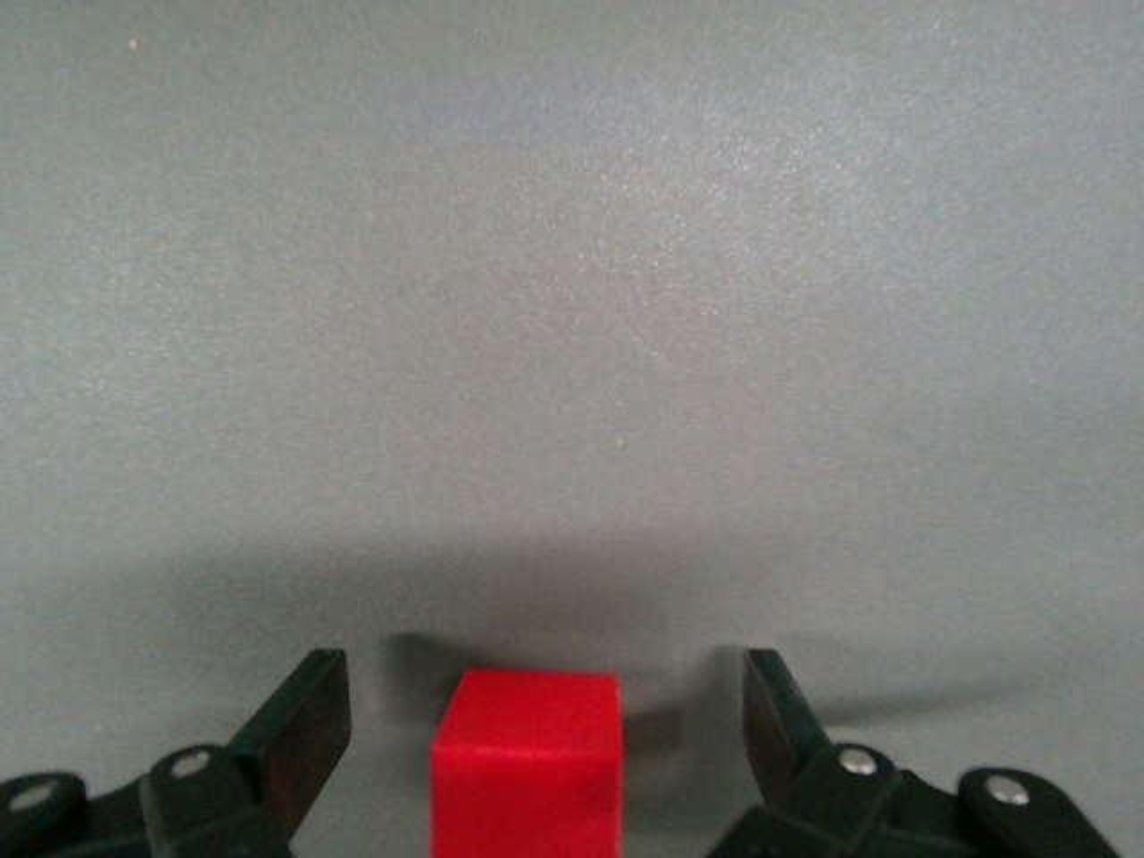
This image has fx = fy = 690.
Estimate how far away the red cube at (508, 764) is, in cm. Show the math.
Actual size ≈ 3.1 cm
Endpoints: (431, 764), (622, 764)
Apparent size = 622 - 431 = 191 px
Distance = focal length · actual size / apparent size = 690 · 3.1 / 191 = 11.2 cm
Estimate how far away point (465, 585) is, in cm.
15.7
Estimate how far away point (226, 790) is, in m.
0.099
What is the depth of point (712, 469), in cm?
15.6
